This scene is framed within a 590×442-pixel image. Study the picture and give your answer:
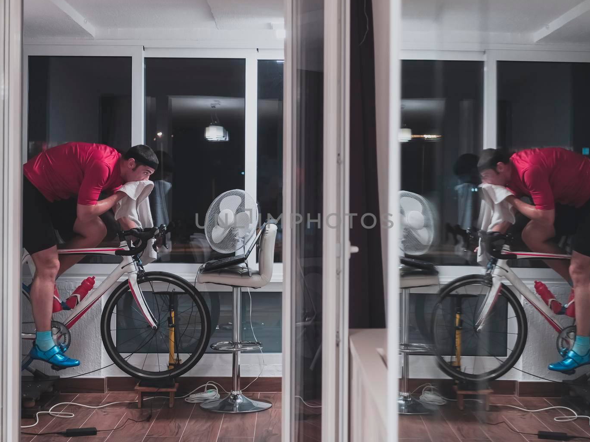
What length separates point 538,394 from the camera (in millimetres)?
437

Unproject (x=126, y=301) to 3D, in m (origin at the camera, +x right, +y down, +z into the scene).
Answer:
(-1.26, 0.60, 3.53)

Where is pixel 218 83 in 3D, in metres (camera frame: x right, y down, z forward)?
(-0.57, -1.03, 3.56)

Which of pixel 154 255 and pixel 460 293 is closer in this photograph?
pixel 460 293

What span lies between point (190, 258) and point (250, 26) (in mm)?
1748

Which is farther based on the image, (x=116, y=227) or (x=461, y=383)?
(x=116, y=227)

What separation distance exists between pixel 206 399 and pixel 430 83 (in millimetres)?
2984

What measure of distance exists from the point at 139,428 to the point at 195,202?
1.56 meters

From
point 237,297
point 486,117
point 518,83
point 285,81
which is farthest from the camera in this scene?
point 237,297

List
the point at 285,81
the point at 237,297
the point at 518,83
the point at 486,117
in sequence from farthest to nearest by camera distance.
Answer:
the point at 237,297 > the point at 285,81 > the point at 486,117 > the point at 518,83

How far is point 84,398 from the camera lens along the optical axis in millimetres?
3319

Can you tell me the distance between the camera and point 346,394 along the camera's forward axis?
169 cm

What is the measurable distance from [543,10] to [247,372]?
11.2ft

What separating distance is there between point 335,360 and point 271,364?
2.03 metres

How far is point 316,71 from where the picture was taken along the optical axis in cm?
171

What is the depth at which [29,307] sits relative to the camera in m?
3.39

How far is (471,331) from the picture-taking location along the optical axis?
25.6 inches

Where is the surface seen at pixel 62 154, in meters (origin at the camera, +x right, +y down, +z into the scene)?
(-1.58, -0.45, 3.21)

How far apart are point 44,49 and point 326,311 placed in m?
3.13

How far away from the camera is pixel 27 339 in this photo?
321 cm

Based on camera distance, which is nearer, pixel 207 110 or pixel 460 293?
pixel 460 293

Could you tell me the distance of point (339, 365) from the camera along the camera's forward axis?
164 centimetres

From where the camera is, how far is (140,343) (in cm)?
353
